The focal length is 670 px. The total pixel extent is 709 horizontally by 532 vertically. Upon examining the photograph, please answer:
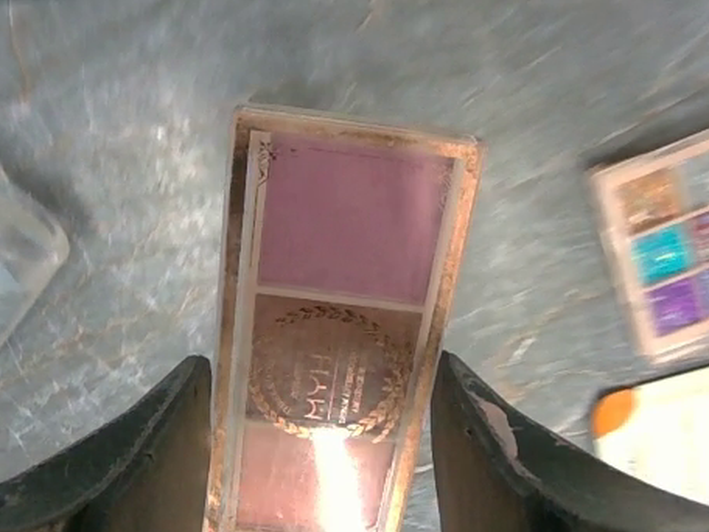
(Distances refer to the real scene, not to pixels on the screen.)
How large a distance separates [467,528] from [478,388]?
0.082 feet

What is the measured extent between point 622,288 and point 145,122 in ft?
0.534

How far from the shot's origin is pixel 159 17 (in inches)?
7.71

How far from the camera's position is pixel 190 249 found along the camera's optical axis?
0.216 m

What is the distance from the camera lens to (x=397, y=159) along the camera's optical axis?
12.2 cm

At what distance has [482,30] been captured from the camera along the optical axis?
0.666 ft

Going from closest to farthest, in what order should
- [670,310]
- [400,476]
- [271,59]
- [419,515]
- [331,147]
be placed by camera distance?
1. [331,147]
2. [400,476]
3. [271,59]
4. [670,310]
5. [419,515]

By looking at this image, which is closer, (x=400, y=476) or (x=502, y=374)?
(x=400, y=476)

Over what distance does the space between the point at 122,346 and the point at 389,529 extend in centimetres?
11.6

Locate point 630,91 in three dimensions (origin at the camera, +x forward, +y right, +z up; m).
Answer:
(0.212, 0.085, 0.054)

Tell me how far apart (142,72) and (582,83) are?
0.134 m

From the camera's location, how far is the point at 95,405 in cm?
23.0

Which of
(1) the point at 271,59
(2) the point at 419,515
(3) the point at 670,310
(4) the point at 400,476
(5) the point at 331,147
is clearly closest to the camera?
(5) the point at 331,147

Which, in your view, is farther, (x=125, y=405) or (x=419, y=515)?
(x=419, y=515)

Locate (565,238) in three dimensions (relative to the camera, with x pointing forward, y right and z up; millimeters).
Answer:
(224, 69, 9)

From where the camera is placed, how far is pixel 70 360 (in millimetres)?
225

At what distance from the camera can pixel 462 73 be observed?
0.207 meters

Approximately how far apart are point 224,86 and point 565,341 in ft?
0.465

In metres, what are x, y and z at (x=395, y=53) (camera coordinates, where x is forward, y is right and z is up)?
(0.203, 0.012, 0.064)

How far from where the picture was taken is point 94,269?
216mm

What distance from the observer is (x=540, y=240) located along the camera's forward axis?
0.734 ft

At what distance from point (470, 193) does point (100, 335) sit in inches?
5.87
